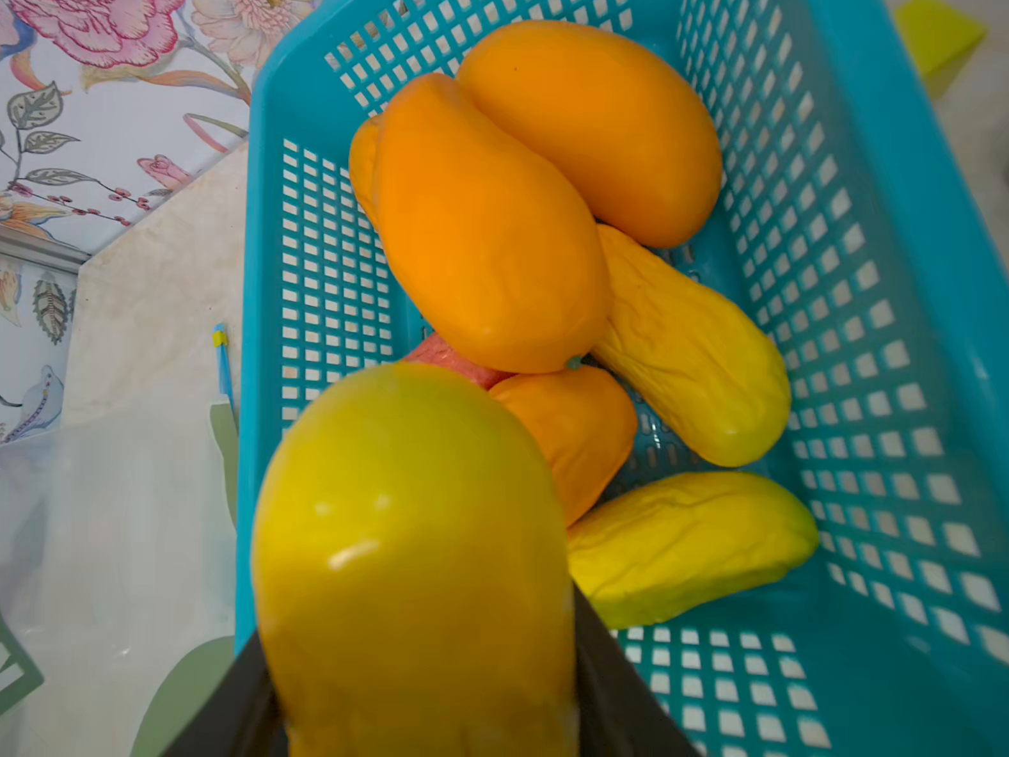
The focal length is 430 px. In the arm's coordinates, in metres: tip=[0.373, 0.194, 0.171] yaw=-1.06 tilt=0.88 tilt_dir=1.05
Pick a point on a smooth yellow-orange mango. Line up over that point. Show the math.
Smooth yellow-orange mango: pixel (410, 555)
Spot straight below the gripper: (580, 544)
Offset right in the picture ~ 0.018 m (as if seen from straight overhead; perspective puts the point's pixel left of the landing spot)
Offset up in the picture ~ 0.015 m (as if seen from straight overhead; perspective puts the point's pixel below the landing spot)
Picture right, in the arm's axes = (cos(yaw), sin(yaw)) = (cos(-1.06), sin(-1.06)) = (0.489, -0.872)
Picture up, in the arm's axes = (-sin(yaw), cos(yaw)) = (0.872, 0.489)
Move = offset right * picture right + offset up * picture up = 0.018 * (0.489, -0.872) + 0.015 * (0.872, 0.489) = (0.022, -0.008) m
Target = tip + move = (0.373, 0.194) + (0.022, -0.008) = (0.395, 0.186) m
Length of the move = sqrt(0.022**2 + (-0.008)**2) = 0.023 m
Lined up already (within 0.02 m)? 0.023 >= 0.02, so no
